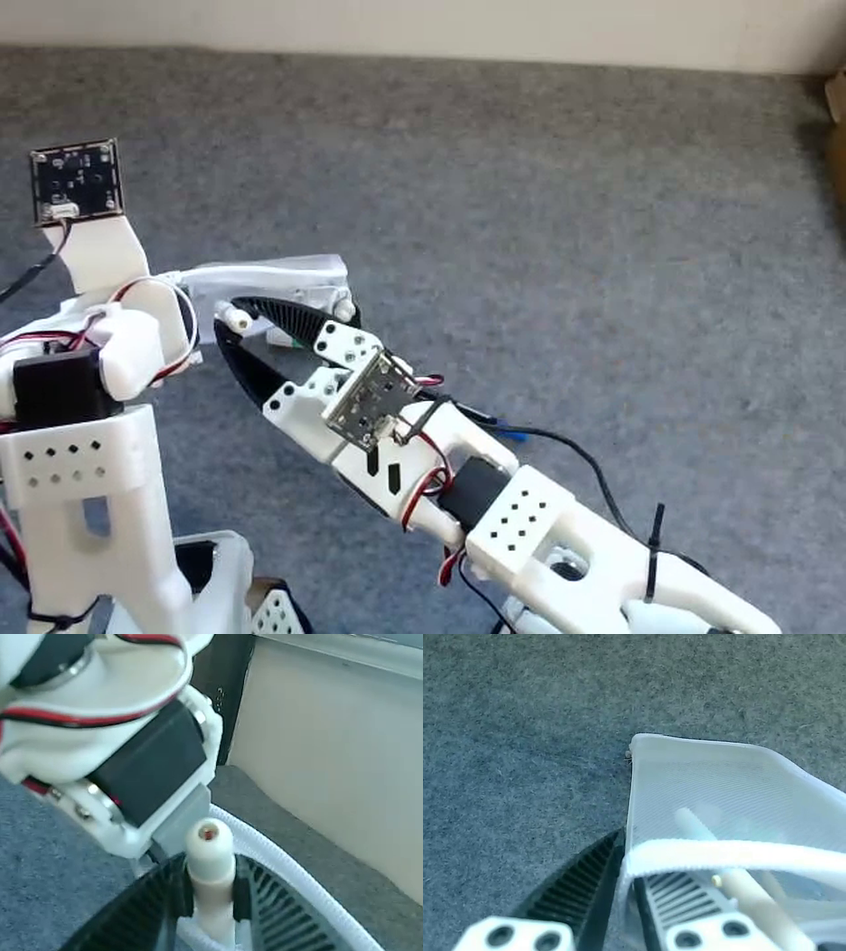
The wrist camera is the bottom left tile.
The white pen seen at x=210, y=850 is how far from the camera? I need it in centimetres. I'd estimate 10.8cm.
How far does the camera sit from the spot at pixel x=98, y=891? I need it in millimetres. The camera is 388mm from the spot at pixel x=98, y=891.
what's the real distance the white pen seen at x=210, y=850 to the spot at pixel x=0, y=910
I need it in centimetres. They're about 30.4cm apart.
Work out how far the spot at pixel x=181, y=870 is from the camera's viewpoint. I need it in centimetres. It's roughly 11.6cm from the lens.
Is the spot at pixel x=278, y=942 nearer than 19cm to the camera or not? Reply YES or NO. YES
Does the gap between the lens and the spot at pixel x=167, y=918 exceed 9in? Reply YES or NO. NO
